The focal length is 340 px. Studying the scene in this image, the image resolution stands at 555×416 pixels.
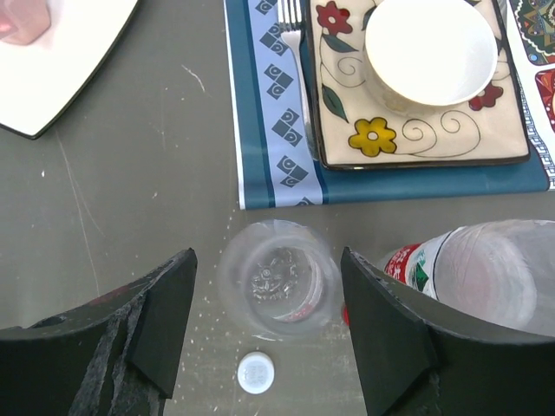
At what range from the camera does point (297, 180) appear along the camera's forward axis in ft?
1.085

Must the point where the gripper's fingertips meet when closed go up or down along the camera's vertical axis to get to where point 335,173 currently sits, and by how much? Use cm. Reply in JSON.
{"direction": "up", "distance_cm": 5.7}

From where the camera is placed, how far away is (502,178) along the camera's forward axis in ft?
1.109

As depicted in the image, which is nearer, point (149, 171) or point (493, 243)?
point (493, 243)

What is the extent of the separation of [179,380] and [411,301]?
0.887ft

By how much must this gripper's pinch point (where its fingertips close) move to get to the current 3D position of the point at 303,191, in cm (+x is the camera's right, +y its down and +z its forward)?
(2.9, -3.9, 17.1)

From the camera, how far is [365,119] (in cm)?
34.4

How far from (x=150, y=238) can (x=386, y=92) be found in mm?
254

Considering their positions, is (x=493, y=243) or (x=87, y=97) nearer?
(x=493, y=243)

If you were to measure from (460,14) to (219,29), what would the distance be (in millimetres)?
242

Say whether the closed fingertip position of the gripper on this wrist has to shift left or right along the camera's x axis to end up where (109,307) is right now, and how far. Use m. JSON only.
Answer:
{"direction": "left", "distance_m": 0.039}

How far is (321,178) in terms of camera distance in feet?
1.088

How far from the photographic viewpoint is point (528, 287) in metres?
0.152

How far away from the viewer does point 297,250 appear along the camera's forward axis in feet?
1.053

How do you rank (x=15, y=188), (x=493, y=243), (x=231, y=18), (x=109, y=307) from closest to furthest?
(x=109, y=307) < (x=493, y=243) < (x=15, y=188) < (x=231, y=18)

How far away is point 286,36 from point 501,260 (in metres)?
0.316

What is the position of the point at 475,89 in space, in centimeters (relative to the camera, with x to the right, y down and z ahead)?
(17.1, -10.4, 28.9)

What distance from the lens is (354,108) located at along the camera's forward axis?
345 mm

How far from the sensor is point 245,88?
358mm

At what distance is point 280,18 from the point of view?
37.4 centimetres

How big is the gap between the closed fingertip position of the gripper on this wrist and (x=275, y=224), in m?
0.180

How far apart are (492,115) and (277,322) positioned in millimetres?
301

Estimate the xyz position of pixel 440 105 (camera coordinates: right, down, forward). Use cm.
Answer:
(13.6, -8.8, 28.1)

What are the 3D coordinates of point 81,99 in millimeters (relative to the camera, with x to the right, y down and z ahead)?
(-204, -116, 349)

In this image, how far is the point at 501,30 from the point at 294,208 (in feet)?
0.970

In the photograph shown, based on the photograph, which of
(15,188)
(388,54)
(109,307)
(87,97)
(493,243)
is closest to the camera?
(109,307)
